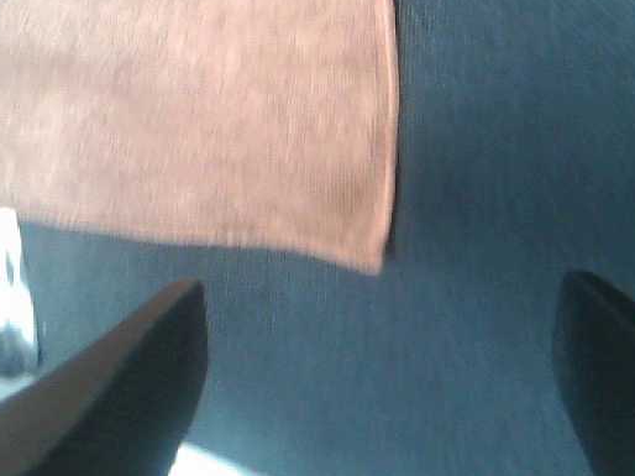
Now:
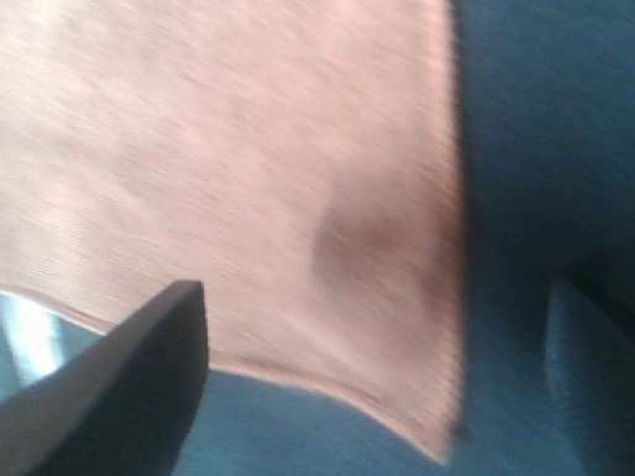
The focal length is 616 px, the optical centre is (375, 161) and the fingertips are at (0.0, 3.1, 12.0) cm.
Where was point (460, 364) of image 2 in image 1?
[392, 197]
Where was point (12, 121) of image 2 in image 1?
[9, 44]
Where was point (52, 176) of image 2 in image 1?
[47, 88]
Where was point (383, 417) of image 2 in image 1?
[331, 252]
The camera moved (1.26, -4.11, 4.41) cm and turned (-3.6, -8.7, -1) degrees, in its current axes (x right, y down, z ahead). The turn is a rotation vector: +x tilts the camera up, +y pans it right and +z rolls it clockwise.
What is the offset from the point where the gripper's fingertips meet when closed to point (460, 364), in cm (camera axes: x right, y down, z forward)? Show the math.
In image 1: (392, 197)
Lens distortion: small
Without the rotation = (392, 197) rotated by (3.6, 8.7, 1) degrees = (486, 160)
Shift in y = 160 - 364 = -204 px
Pixels from centre = 160 - 161 = -1 px
Depth = (focal length * move down - pixels from centre * move ahead) / shift = (616 * (-4.11) - (-1) * 4.41) / (-204) = (-2531.76 - (-4.41)) / (-204) = -2527.35 / (-204) = 12.4 cm
Right of the camera = (x - centre x) * depth / focal length = (460 - 375) * 12.4 / 616 = 1.7 cm
Down from the camera = (y - centre y) * depth / focal length = (364 - 161) * 12.4 / 616 = 4.1 cm
Offset = (right, down, depth) - fingertips = (1.7, 4.1, 12.4) - (0.0, 3.1, 12.0) = (1.7, 1.0, 0.4) cm
Would the fingertips close on that exact spot? yes
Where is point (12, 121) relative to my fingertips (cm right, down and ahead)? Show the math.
In image 1: (9, 44)
Lens distortion: small
Without the rotation = (9, 44) rotated by (3.6, 8.7, 1) degrees = (124, 8)
Shift in y = 8 - 121 = -113 px
Pixels from centre = 8 - 161 = -153 px
Depth = (focal length * move down - pixels from centre * move ahead) / shift = (616 * (-4.11) - (-153) * 4.41) / (-113) = (-2531.76 - (-674.73)) / (-113) = -1857.03 / (-113) = 16.4 cm
Right of the camera = (x - centre x) * depth / focal length = (12 - 375) * 16.4 / 616 = -9.7 cm
Down from the camera = (y - centre y) * depth / focal length = (121 - 161) * 16.4 / 616 = -1.1 cm
Offset = (right, down, depth) - fingertips = (-9.7, -1.1, 16.4) - (0.0, 3.1, 12.0) = (-9.7, -4.2, 4.4) cm
Would the fingertips close on that exact spot? no
